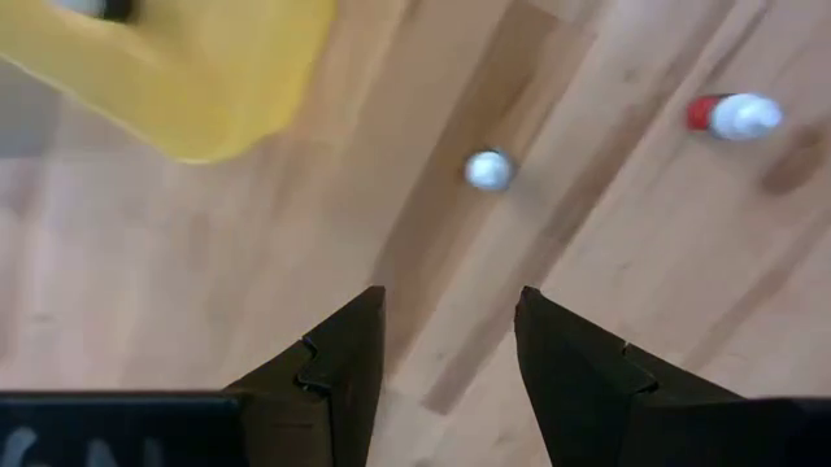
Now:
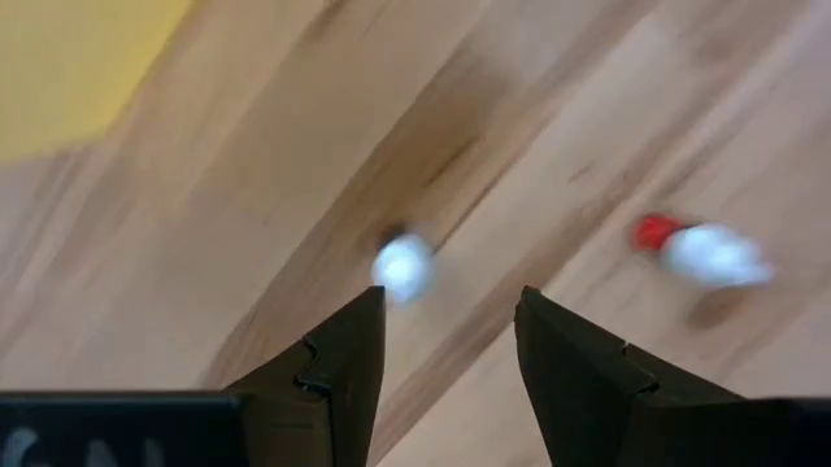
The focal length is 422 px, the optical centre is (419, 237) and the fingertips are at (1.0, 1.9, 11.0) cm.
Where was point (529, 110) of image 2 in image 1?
[573, 38]
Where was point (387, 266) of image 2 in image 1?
[477, 172]
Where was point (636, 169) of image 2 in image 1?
[681, 61]
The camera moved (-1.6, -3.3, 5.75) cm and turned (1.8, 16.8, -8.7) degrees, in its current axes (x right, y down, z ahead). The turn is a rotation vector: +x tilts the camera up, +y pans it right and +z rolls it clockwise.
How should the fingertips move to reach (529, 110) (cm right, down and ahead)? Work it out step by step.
Same point in image 1: (573, 38)
Lens distortion: small
Corrected for the turn = (573, 38) rotated by (-1.8, -16.8, 8.7) degrees = (467, 81)
Parallax in x = 467 − 529 = -62 px
Pixels from centre = 467 − 419 = 48 px
Depth = (focal length × move right − pixels from centre × move ahead) ÷ parallax = (422 × (-1.6) − 48 × 5.75) ÷ (-62) = (-675.2 − 276) ÷ (-62) = -951.2 ÷ (-62) = 15.3 cm
Right of the camera = (x − centre x) × depth ÷ focal length = (529 − 419) × 15.3 ÷ 422 = 4.0 cm
Down from the camera = (y − centre y) × depth ÷ focal length = (110 − 237) × 15.3 ÷ 422 = -4.6 cm
From the fingertips = (right, down, depth) − fingertips = (4.0, -4.6, 15.3) − (1.0, 1.9, 11.0) = (3.0, -6.5, 4.3) cm
Between the fingers? no
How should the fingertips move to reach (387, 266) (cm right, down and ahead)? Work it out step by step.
Same point in image 1: (477, 172)
Lens distortion: small
Corrected for the turn = (477, 172) rotated by (-1.8, -16.8, 8.7) degrees = (361, 186)
Parallax in y = 186 − 266 = -80 px
Pixels from centre = 186 − 237 = -51 px
Depth = (focal length × move down − pixels from centre × move ahead) ÷ parallax = (422 × (-3.3) − (-51) × 5.75) ÷ (-80) = (-1392.6 − (-293.25)) ÷ (-80) = -1099.35 ÷ (-80) = 13.7 cm
Right of the camera = (x − centre x) × depth ÷ focal length = (387 − 419) × 13.7 ÷ 422 = -1.0 cm
Down from the camera = (y − centre y) × depth ÷ focal length = (266 − 237) × 13.7 ÷ 422 = 0.9 cm
From the fingertips = (right, down, depth) − fingertips = (-1.0, 0.9, 13.7) − (1.0, 1.9, 11.0) = (-2.0, -1.0, 2.7) cm
Between the fingers? no
